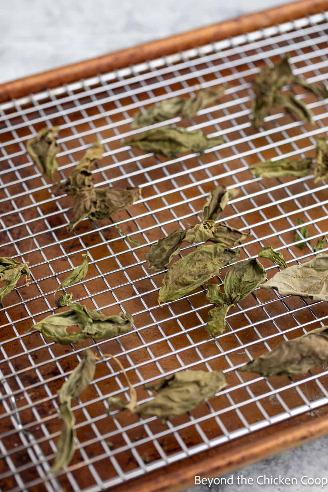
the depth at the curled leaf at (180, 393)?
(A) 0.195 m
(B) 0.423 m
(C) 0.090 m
(B) 0.423 m
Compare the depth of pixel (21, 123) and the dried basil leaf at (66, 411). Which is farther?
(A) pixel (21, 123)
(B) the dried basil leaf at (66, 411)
(A) pixel (21, 123)
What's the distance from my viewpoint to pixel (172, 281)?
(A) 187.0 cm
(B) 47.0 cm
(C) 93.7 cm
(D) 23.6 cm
(B) 47.0 cm
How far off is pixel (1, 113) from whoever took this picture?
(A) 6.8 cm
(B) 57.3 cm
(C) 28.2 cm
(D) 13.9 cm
(B) 57.3 cm
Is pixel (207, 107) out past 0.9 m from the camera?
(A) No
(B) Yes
(A) No
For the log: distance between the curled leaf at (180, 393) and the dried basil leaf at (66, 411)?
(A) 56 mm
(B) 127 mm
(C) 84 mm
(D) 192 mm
(A) 56 mm
